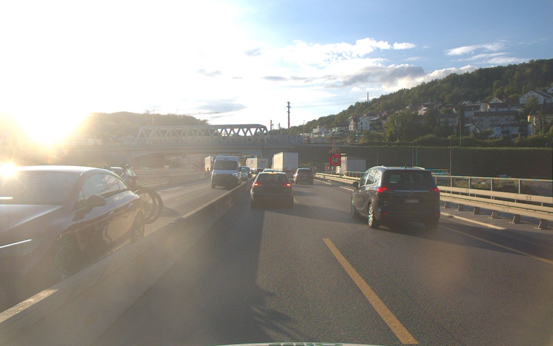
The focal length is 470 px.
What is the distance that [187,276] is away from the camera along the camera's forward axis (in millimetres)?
6562

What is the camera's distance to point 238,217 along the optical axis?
1499 cm

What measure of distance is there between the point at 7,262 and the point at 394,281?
488 cm

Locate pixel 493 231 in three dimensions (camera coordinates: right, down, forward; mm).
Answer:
(5661, 1543, 12383)

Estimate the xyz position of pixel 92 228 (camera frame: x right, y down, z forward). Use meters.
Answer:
(-2.48, 0.74, 6.13)

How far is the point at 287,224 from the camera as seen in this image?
13237 millimetres

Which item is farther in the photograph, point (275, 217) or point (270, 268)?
point (275, 217)

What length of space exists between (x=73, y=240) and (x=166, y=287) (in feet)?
4.32

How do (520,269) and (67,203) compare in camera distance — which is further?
(520,269)

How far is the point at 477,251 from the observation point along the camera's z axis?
911 cm

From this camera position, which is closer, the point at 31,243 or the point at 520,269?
the point at 31,243

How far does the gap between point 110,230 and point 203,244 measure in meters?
2.83

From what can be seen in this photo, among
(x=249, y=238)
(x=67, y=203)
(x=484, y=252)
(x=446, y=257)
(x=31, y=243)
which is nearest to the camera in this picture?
(x=31, y=243)

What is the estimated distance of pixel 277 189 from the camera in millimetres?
17579

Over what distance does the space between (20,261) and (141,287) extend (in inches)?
53.9

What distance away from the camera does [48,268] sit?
5.37 m

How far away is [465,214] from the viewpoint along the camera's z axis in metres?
15.9

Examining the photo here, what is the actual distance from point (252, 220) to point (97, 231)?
26.0 ft

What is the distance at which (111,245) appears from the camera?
676cm

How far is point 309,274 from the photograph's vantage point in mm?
6857

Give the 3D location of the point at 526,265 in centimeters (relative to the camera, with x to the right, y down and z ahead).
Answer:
(409, 152, 777)

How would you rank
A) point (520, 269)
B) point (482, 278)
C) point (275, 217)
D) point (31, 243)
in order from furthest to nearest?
point (275, 217), point (520, 269), point (482, 278), point (31, 243)

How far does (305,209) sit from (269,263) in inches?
427
